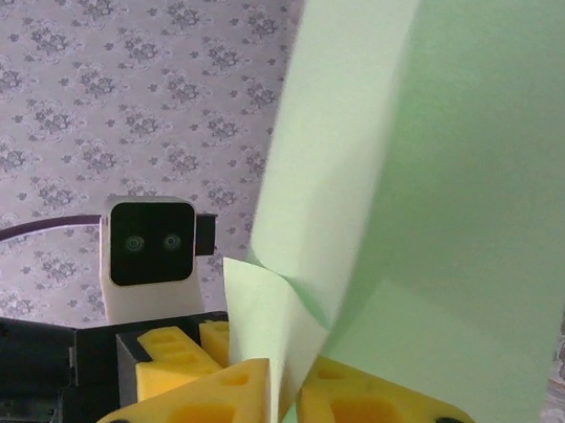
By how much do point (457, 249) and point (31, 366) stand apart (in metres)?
0.234

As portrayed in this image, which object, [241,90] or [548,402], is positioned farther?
[241,90]

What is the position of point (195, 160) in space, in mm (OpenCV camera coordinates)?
(-141, -82, 664)

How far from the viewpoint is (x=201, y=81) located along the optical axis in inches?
25.75

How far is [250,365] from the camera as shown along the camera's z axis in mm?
84

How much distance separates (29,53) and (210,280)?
43.2 cm

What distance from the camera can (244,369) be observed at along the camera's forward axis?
82 mm

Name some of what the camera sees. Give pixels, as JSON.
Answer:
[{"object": "paper", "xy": [446, 230]}]

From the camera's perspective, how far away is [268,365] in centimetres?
8.7

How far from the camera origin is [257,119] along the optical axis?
0.683 meters

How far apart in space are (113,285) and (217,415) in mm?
144

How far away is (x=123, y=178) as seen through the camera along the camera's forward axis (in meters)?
0.638

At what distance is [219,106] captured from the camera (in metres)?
0.665

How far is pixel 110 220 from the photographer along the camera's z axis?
188 mm

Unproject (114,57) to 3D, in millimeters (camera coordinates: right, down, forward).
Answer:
(-254, -234, 619)

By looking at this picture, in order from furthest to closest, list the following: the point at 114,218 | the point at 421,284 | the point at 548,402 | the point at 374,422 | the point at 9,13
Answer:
the point at 9,13
the point at 548,402
the point at 114,218
the point at 421,284
the point at 374,422

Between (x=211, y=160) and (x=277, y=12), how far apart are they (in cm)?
26.7

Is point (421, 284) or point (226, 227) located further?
point (226, 227)
